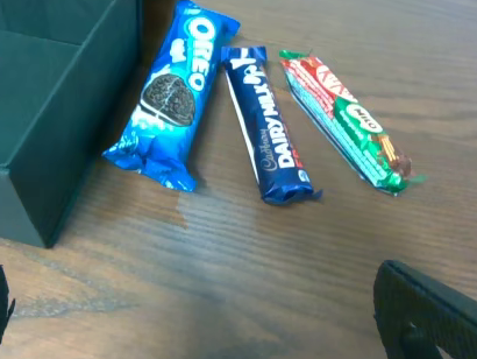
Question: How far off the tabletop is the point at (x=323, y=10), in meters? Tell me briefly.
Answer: Measured up from the tabletop, the point at (x=323, y=10) is at 0.000m.

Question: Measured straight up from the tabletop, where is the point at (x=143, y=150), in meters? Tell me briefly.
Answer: The point at (x=143, y=150) is 0.037m above the tabletop.

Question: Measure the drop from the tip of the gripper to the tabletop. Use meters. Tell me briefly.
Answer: To bring its tips level with the tabletop, the hand must descend 0.115m.

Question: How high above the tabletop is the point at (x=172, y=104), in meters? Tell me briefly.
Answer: Relative to the tabletop, the height of the point at (x=172, y=104) is 0.041m.

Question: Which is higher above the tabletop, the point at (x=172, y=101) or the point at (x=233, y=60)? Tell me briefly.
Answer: The one that's higher is the point at (x=172, y=101).

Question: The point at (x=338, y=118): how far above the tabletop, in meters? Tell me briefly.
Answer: The point at (x=338, y=118) is 0.019m above the tabletop.

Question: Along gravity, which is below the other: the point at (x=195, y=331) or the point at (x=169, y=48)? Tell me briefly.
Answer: Of the point at (x=195, y=331) and the point at (x=169, y=48), the point at (x=195, y=331) is lower.

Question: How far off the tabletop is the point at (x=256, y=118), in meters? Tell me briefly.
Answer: The point at (x=256, y=118) is 0.021m above the tabletop.

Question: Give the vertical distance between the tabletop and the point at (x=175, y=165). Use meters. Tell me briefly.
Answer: The point at (x=175, y=165) is 0.029m above the tabletop.

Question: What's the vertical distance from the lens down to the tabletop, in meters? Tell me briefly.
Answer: The lens's height over the tabletop is 0.211m.

